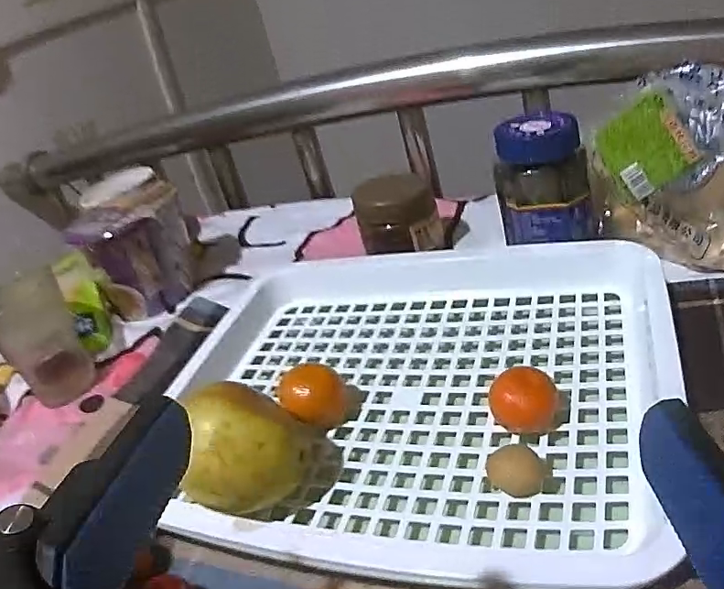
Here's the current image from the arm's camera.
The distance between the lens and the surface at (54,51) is 102.4 centimetres.
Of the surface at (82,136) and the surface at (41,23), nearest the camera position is the surface at (41,23).
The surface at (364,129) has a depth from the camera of 177.2 centimetres.
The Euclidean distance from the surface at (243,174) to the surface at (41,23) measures 77.3 centimetres.
